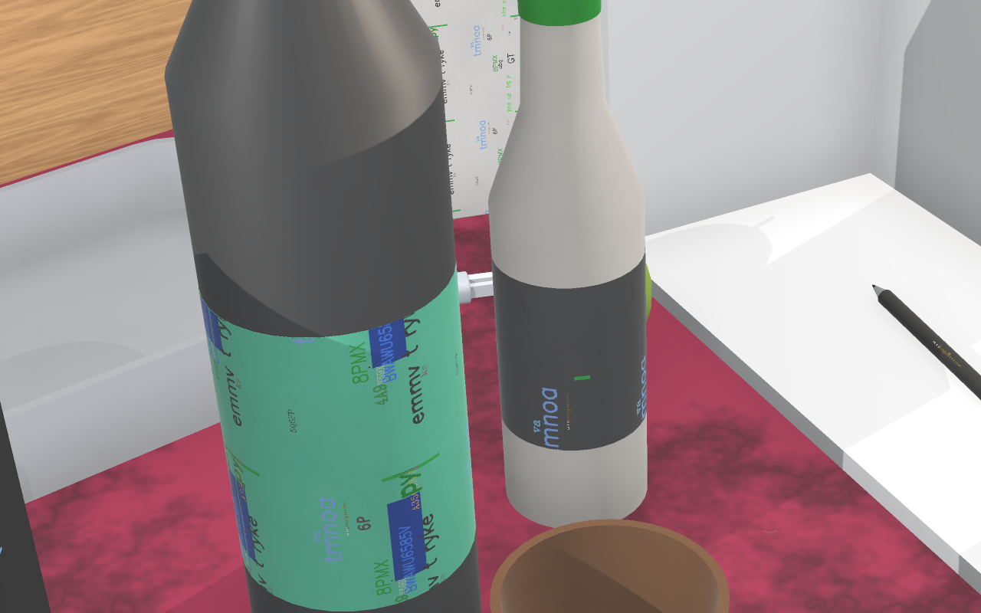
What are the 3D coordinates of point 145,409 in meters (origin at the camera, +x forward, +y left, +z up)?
(0.772, 0.152, -0.045)

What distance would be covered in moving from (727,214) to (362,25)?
0.43m

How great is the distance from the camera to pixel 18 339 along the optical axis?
2.837 ft

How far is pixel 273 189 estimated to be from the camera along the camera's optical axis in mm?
537

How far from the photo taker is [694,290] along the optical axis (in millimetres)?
858

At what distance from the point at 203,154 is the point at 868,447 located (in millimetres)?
334

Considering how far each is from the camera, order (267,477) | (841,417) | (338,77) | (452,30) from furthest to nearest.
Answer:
(452,30) > (841,417) > (267,477) > (338,77)

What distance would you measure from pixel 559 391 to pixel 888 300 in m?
0.22

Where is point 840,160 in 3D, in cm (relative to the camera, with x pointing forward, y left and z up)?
(93.9, -18.7, 7.8)

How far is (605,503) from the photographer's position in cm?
71.5

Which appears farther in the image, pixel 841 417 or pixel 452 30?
pixel 452 30

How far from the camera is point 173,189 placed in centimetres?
96.7

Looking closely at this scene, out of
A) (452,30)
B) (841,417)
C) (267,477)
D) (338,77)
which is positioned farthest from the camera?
(452,30)

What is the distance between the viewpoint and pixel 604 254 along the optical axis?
65.6cm

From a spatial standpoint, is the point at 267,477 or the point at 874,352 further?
the point at 874,352

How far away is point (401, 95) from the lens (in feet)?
1.76

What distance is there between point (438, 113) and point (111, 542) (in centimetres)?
27.2

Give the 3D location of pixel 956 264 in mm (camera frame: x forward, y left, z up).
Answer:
(865, -229, 21)

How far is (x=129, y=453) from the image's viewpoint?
77.7 centimetres

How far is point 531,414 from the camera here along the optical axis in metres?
0.70

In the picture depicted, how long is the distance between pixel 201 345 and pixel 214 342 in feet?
0.62

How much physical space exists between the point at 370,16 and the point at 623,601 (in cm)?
19.8
